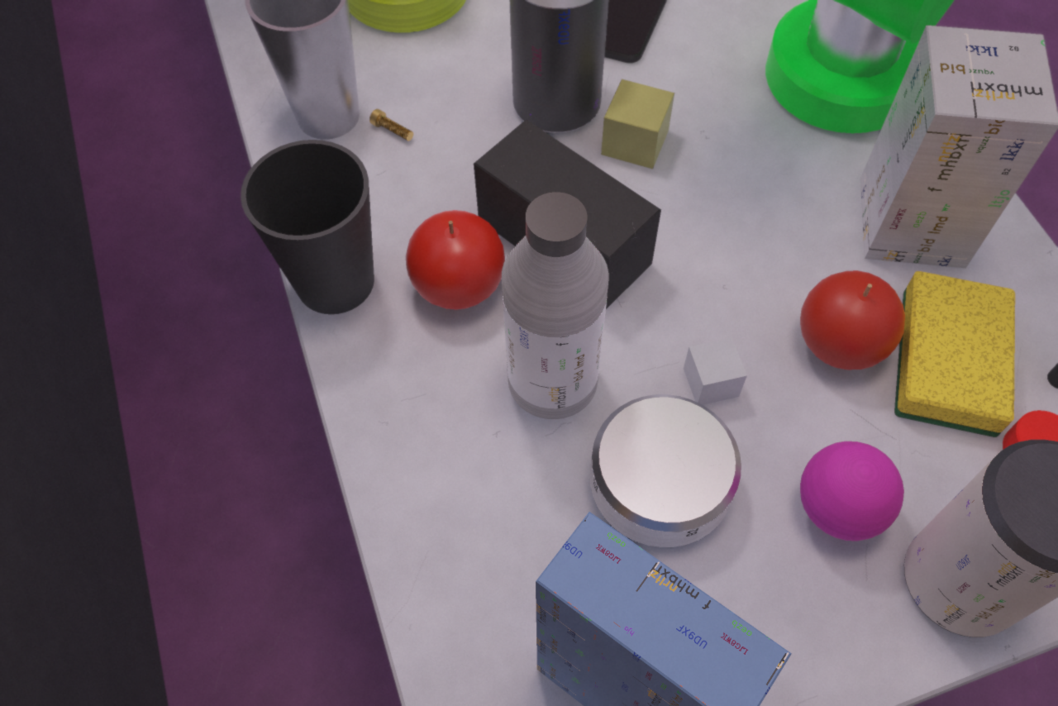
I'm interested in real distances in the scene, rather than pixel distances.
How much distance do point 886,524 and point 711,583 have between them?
3.97 inches

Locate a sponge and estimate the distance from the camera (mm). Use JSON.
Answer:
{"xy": [957, 355], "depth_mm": 598}

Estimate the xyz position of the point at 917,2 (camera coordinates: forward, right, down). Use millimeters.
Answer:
(609, 241, -217)

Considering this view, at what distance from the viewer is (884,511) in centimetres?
52.7

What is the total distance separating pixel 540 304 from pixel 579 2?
0.757ft

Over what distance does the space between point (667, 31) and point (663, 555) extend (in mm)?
427

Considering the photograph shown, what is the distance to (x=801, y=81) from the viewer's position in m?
0.701

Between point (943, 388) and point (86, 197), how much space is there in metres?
1.323

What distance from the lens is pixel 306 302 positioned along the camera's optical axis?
640mm

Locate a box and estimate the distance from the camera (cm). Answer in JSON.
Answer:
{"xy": [956, 145], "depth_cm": 56.2}

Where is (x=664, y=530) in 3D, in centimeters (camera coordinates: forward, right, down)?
(53.8, 7.5, 9.7)

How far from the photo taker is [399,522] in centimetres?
57.5

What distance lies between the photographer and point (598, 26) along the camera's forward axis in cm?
64.8

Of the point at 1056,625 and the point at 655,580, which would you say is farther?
the point at 1056,625

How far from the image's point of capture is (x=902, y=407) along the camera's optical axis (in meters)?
0.595

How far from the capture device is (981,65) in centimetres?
56.1

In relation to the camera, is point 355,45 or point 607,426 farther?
point 355,45

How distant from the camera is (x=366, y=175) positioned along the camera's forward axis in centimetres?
58.0

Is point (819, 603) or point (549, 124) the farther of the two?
point (549, 124)
